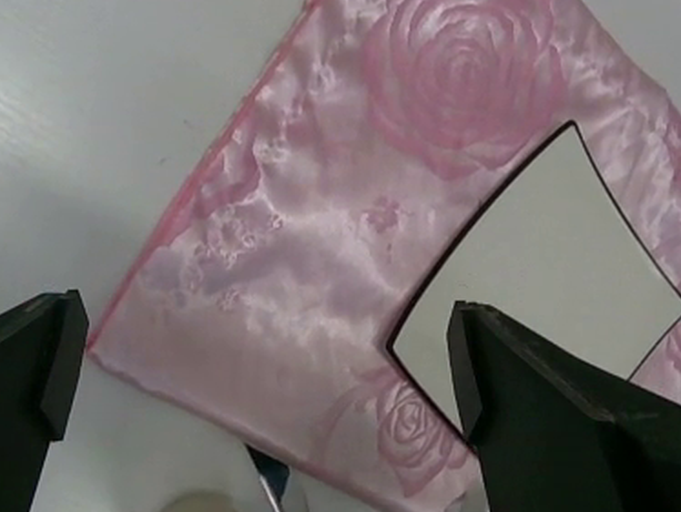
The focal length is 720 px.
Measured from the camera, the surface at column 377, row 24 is 44.8 cm away.
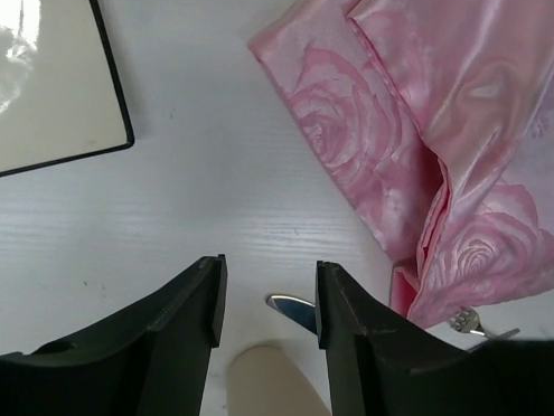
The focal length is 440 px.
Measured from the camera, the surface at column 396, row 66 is 29.0 cm away.
